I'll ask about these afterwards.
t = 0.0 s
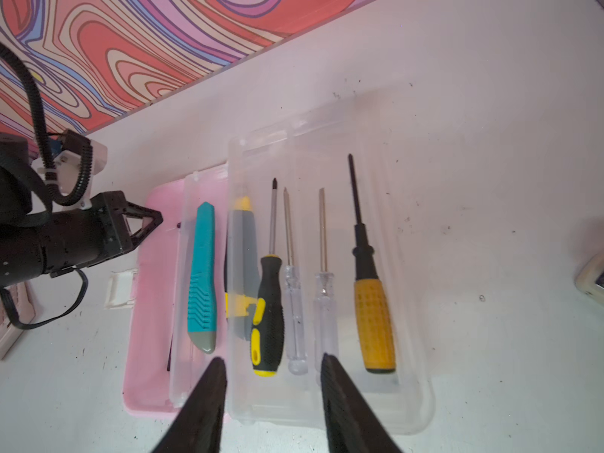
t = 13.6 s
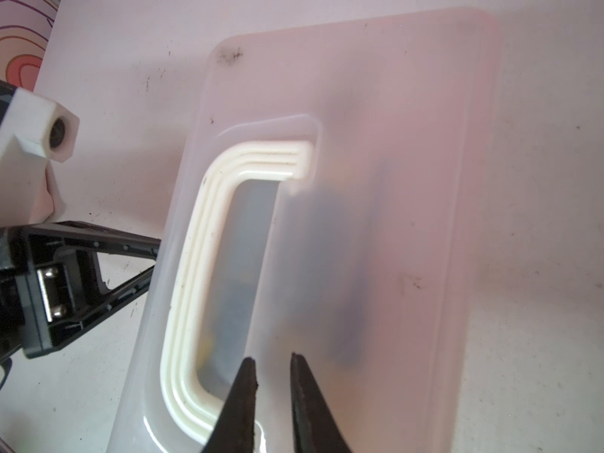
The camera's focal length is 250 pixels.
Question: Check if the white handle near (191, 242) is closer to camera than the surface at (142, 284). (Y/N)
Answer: Y

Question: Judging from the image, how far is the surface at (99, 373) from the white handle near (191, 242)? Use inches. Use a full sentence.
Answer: The direct distance between the surface at (99, 373) and the white handle near (191, 242) works out to 11.6 in.

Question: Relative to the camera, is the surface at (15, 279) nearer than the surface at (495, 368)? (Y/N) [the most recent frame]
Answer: Y

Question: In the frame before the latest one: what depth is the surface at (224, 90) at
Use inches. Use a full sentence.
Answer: The distance from the camera to the surface at (224, 90) is 18.9 in.

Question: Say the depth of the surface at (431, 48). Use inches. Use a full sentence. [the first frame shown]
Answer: The distance from the camera to the surface at (431, 48) is 15.1 in.

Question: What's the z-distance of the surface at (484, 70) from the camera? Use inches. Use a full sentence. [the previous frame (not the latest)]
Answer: The surface at (484, 70) has a depth from the camera of 13.9 in.

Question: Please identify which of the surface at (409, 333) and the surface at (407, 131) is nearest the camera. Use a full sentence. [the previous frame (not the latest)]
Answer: In the depth comparison of the surface at (409, 333) and the surface at (407, 131), the closer one is the surface at (409, 333).

